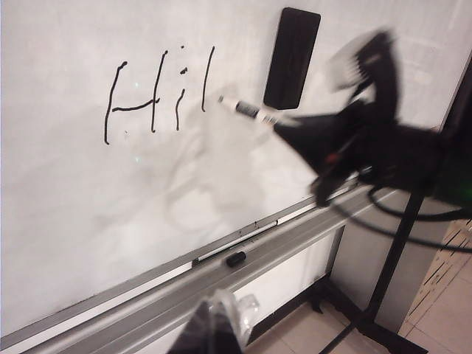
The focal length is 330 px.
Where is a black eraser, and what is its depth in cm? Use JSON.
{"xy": [293, 58], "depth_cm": 43.4}
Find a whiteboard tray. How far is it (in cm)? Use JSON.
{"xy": [310, 229], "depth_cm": 65.7}
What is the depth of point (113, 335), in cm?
41.4
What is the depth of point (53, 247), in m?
0.348
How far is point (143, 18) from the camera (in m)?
0.305
